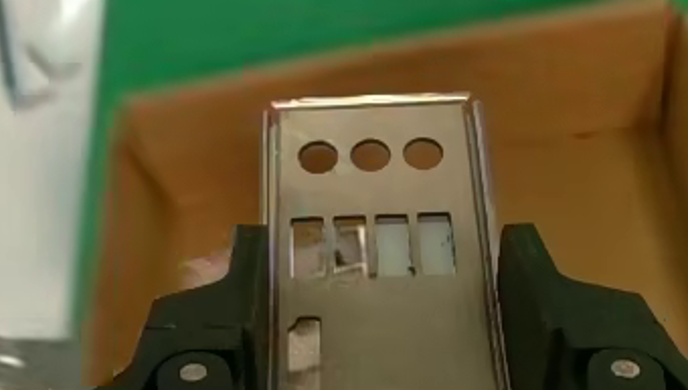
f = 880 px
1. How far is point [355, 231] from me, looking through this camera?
Approximately 17.0 cm
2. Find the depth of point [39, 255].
Approximately 48.7 cm
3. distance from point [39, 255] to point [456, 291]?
Approximately 37.9 cm
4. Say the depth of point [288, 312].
Approximately 16.0 cm
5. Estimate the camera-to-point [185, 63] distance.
Approximately 38.6 cm
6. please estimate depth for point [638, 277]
Approximately 29.3 cm
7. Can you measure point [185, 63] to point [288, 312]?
Approximately 24.7 cm
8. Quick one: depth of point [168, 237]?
Approximately 33.5 cm
